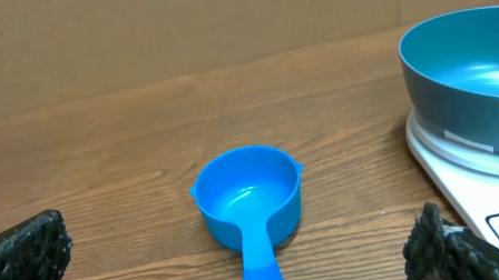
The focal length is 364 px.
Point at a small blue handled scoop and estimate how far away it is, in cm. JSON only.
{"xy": [250, 201], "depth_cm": 32.8}
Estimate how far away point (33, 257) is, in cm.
8.1
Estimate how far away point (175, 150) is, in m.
0.433
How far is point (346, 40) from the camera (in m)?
0.603
